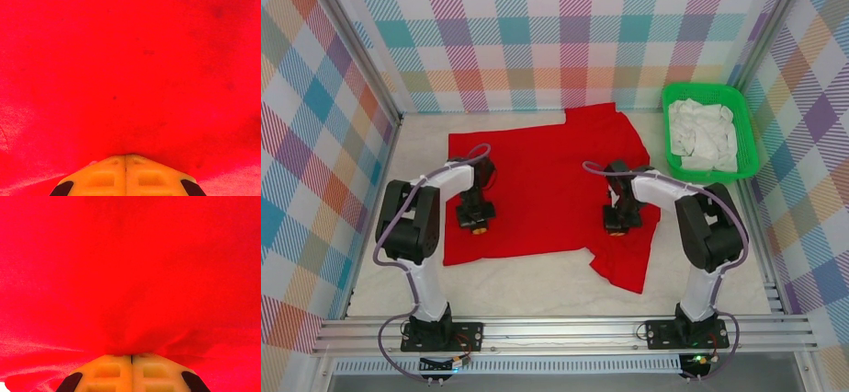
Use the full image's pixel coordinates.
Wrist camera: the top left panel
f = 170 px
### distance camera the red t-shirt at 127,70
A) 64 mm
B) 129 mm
A) 64 mm

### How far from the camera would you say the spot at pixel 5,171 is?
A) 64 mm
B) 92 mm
B) 92 mm

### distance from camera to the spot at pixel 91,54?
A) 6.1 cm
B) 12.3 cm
A) 6.1 cm

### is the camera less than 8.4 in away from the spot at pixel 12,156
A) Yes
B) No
A) Yes

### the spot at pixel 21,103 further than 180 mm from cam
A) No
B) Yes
A) No

